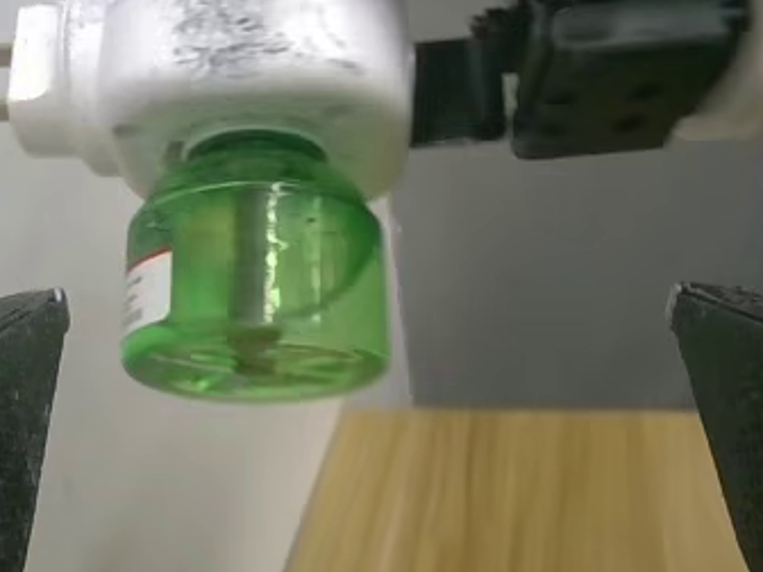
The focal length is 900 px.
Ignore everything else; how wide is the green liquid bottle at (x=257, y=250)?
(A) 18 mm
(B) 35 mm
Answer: B
